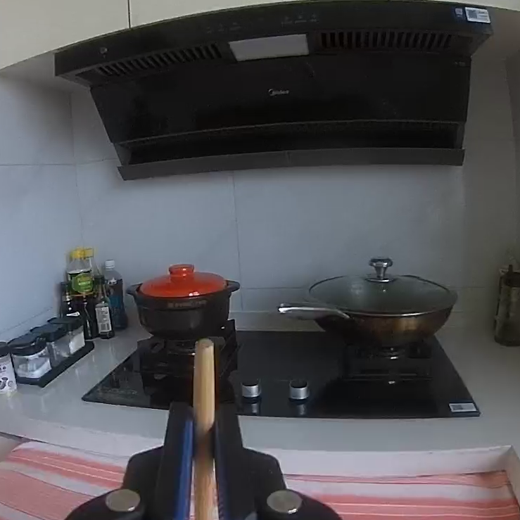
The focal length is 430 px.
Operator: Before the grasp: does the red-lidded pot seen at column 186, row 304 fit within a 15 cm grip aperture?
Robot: no
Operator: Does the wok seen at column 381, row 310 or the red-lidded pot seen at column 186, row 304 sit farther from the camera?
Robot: red-lidded pot
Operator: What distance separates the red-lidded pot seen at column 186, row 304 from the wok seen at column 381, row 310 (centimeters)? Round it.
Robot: 39
